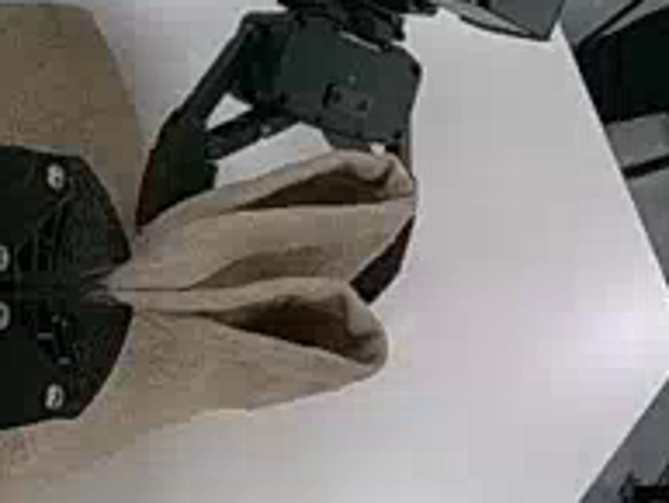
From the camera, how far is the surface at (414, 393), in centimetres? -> The camera is 51.6cm from the surface at (414, 393).
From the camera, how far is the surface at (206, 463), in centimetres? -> The camera is 40.7cm from the surface at (206, 463).
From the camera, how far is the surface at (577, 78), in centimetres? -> The camera is 77.0cm from the surface at (577, 78).
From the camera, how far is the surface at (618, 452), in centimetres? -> The camera is 211.3cm from the surface at (618, 452).
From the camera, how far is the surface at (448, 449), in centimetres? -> The camera is 52.4cm from the surface at (448, 449).
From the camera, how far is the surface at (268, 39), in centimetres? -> The camera is 35.4cm from the surface at (268, 39).
